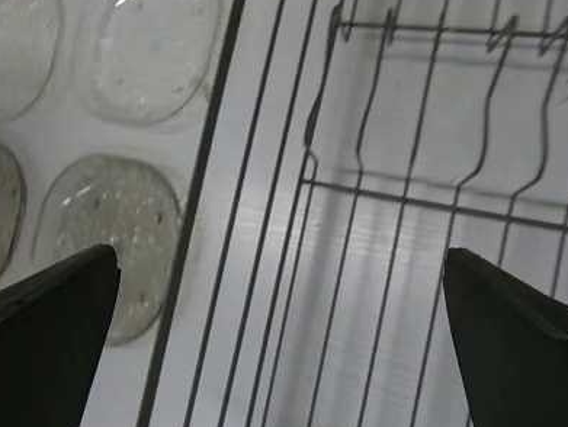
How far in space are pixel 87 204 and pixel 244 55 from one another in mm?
180

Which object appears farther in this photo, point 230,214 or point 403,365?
point 230,214

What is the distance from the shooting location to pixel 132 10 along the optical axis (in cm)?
48.1

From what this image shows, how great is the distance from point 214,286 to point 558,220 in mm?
232

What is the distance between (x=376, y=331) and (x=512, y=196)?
0.117 meters

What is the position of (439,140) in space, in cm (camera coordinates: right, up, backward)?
(9.9, 4.7, -35.9)

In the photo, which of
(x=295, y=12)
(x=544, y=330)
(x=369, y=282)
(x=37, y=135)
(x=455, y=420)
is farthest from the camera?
(x=37, y=135)

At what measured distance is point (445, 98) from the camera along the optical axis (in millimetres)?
360

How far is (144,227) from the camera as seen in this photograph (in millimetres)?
450

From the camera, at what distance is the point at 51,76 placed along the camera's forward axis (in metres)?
0.514

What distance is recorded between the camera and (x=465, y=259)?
0.132m

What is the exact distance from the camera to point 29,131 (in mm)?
516

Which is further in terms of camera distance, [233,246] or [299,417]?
[233,246]

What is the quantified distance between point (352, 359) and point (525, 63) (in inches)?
8.42

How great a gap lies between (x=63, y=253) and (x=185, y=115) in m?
0.157

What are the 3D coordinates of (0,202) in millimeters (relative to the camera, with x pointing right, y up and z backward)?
(-256, 10, -520)

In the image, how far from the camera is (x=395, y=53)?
0.377 metres

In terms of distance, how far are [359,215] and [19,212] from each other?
0.313 m

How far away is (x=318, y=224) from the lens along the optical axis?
15.26 inches

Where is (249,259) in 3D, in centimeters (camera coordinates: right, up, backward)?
(-2.4, -3.2, -40.8)

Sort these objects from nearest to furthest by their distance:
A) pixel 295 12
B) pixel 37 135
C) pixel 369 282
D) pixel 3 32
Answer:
pixel 369 282 < pixel 295 12 < pixel 37 135 < pixel 3 32

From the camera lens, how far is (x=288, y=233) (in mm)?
395

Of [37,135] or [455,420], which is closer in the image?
[455,420]
